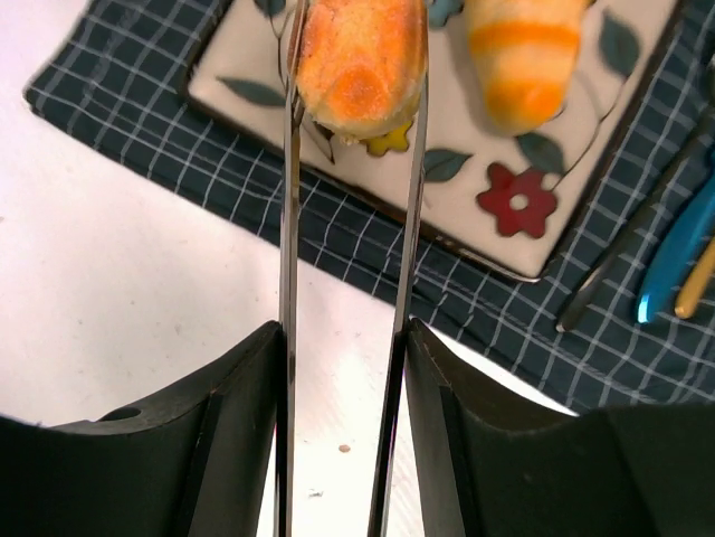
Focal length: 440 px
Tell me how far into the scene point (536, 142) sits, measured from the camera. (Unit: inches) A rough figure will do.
9 inches
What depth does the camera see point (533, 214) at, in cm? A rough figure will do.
22 centimeters
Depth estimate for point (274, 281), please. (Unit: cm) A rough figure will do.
23 centimeters
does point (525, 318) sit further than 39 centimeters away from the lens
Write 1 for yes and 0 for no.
0
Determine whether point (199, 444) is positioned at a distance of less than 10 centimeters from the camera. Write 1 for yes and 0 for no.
1
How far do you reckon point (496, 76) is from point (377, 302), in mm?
125 millimeters
